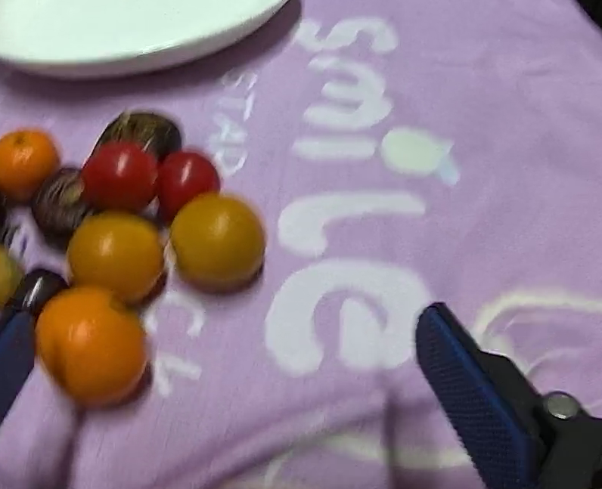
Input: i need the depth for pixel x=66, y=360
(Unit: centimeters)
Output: Roughly 12.8cm
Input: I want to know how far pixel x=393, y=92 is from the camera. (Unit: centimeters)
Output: Roughly 25.7cm
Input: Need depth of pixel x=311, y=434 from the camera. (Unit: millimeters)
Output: Roughly 150mm
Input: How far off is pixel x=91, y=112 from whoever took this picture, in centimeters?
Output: Roughly 23.6cm
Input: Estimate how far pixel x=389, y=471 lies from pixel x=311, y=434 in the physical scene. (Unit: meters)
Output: Roughly 0.030m
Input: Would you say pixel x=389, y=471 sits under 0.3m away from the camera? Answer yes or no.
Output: Yes
